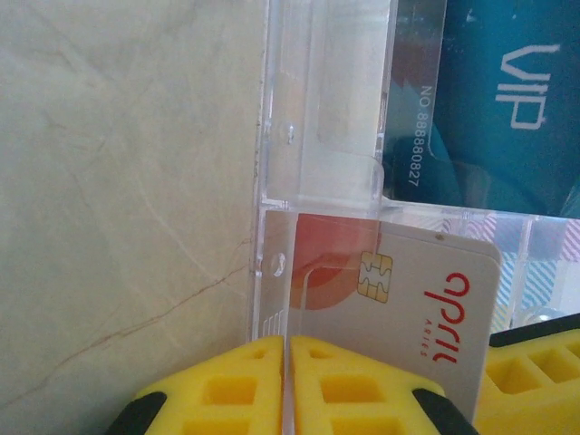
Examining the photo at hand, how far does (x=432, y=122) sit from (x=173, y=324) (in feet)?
0.247

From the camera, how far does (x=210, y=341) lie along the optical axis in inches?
3.29

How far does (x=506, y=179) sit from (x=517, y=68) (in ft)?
0.083

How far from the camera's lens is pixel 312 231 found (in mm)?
90

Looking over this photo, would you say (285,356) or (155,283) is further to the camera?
(285,356)

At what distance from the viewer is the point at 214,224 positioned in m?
0.079

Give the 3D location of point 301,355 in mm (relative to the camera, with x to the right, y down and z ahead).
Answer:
(4, 29, 76)

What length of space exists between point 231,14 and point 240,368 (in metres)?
0.074

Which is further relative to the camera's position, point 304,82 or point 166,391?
point 304,82

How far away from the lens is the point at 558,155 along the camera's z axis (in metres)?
0.081

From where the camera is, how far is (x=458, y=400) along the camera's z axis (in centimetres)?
7.5

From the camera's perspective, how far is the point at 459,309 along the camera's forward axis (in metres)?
0.071

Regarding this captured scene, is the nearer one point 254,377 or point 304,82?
point 254,377

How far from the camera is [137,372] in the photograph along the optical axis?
2.57 inches

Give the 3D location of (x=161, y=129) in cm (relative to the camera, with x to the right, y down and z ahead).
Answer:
(-2.2, -1.6, 6.3)

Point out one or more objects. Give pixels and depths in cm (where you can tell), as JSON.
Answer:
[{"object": "pale card", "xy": [408, 300], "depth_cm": 7.8}, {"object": "blue card", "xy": [490, 117], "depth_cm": 8.3}, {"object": "clear rack", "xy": [318, 136]}]

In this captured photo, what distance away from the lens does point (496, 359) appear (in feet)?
0.315

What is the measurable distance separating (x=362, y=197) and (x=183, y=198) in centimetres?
4.5
